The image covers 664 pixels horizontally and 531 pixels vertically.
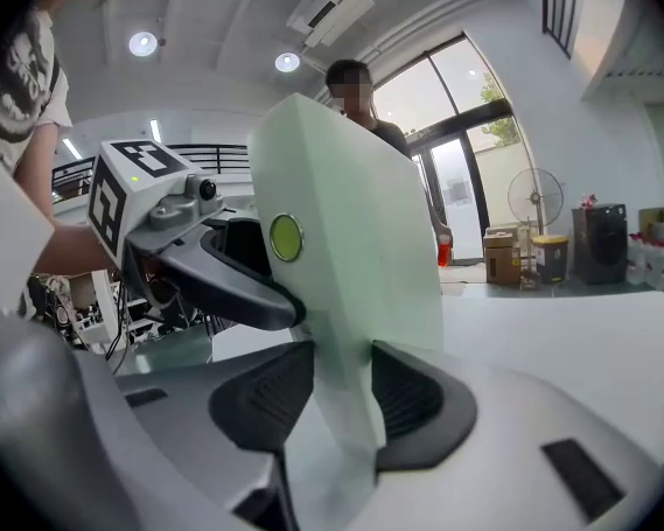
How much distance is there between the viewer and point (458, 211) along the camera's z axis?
8.524 ft

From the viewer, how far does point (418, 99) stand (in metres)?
2.362

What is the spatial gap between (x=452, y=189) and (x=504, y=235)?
4.346ft

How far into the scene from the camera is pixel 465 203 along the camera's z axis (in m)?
2.465

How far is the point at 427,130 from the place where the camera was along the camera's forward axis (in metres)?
2.442

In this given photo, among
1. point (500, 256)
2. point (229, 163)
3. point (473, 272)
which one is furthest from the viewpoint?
point (229, 163)

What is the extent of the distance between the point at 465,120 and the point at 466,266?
8.486 feet

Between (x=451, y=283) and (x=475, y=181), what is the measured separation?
1.772 metres

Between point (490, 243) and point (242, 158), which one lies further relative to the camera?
point (242, 158)

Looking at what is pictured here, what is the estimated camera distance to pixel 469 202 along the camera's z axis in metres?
2.398

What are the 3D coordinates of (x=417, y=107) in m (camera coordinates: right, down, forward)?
(1.653, -3.083, 2.451)

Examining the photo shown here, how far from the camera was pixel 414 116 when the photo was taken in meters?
2.555

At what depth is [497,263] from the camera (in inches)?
67.93

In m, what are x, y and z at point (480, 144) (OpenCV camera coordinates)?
(2.448, -1.982, 1.946)

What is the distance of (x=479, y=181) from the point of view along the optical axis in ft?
7.077

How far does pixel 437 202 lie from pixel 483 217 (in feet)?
2.901

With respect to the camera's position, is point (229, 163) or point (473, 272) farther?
point (229, 163)
